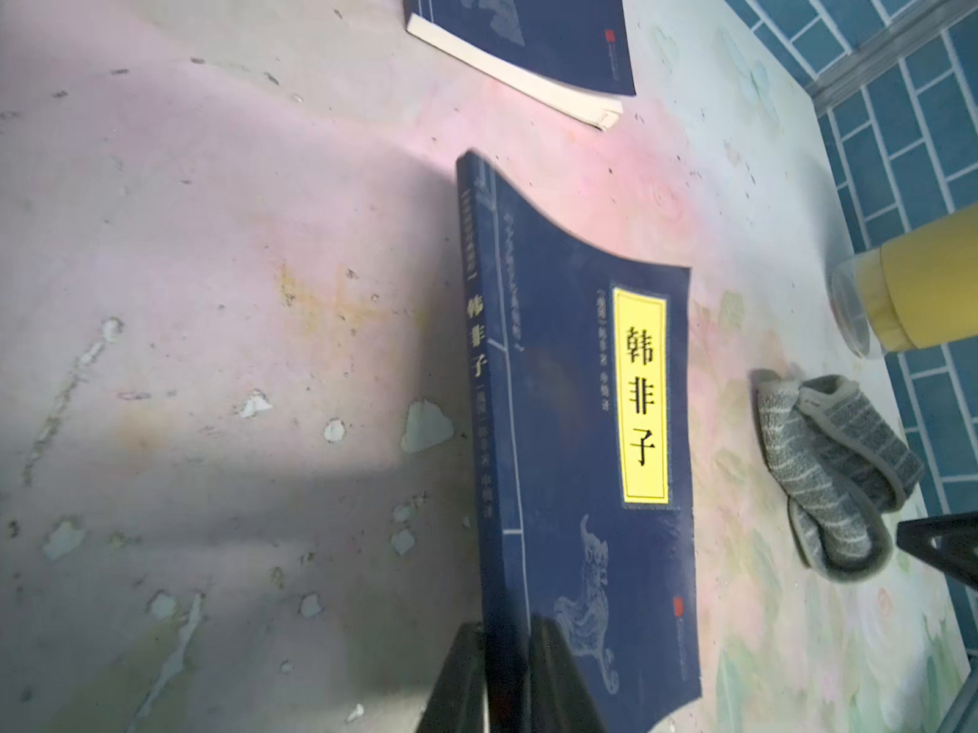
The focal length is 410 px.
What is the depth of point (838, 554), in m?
0.282
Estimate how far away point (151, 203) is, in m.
0.115
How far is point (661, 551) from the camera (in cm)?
17.4
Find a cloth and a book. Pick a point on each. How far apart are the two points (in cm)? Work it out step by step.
Cloth: pixel (840, 462), depth: about 28.6 cm
Book: pixel (550, 47), depth: about 21.8 cm
Offset across the image: about 30.1 cm
Depth offset = 28.6 - 21.8 = 6.8 cm
Distance = sqrt(offset across the image^2 + depth offset^2) = sqrt(30.1^2 + 6.8^2) = 30.9 cm
